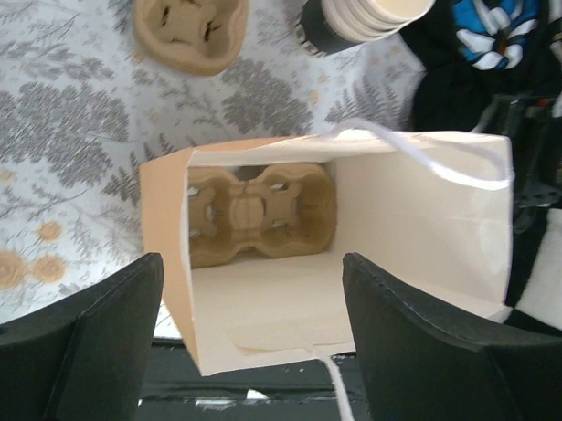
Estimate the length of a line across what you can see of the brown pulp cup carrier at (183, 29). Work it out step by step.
Real size ≈ 10.7 cm
Edge pixels: (133, 29), (245, 29)
Size in the image = 245 - 133 = 112 px
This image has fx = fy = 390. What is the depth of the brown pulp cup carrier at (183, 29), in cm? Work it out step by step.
Distance = focal length * real size / size in the image = 390 * 10.7 / 112 = 37.3 cm
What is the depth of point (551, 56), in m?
0.551
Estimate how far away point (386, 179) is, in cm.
37.1
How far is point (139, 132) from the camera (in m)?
0.427
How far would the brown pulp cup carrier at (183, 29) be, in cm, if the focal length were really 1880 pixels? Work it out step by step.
Distance = focal length * real size / size in the image = 1880 * 10.7 / 112 = 179.6 cm
